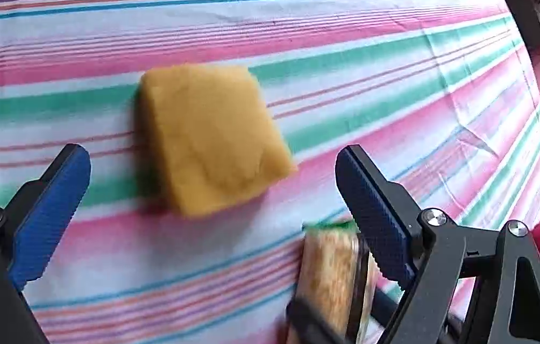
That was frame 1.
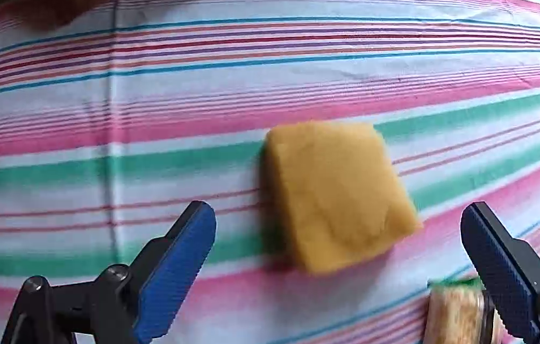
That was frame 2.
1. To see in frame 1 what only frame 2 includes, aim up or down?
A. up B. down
A
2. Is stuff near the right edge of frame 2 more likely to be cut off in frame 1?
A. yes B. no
B
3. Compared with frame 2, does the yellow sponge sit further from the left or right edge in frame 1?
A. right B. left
A
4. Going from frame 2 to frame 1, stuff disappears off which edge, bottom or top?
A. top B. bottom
A
